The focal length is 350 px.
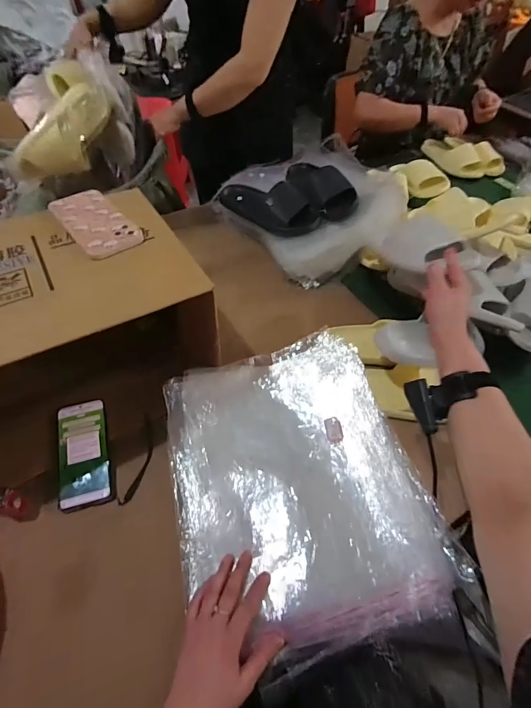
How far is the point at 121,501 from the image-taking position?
52.4cm

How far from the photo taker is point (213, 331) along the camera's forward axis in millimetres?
545

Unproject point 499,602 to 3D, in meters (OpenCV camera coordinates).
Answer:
(0.207, 0.220, 0.313)

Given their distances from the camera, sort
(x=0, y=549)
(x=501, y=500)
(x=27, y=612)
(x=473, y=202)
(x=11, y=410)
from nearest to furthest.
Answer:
(x=501, y=500), (x=27, y=612), (x=0, y=549), (x=11, y=410), (x=473, y=202)

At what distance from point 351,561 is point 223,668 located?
0.196 meters

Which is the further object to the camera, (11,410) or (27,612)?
(11,410)

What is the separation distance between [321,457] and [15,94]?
2.585 meters

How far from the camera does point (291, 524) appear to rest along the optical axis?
1.653 feet

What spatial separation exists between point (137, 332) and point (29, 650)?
0.508 metres

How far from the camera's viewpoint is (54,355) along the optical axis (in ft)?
1.999

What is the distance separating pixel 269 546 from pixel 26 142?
90.4cm

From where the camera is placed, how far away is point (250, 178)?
0.994 meters

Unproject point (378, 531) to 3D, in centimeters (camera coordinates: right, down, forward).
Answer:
(16.0, 25.0, 49.9)

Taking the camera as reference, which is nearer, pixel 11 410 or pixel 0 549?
pixel 0 549

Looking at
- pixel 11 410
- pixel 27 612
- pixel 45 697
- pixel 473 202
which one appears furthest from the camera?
pixel 473 202

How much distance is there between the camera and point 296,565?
475 millimetres

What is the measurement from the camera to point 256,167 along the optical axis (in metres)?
1.044

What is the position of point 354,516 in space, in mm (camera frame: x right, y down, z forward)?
(128, 233, 510)

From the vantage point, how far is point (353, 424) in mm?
571

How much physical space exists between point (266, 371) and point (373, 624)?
0.387 meters

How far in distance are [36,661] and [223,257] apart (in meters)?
0.761

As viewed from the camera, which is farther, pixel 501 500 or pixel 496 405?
pixel 496 405

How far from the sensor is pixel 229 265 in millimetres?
858
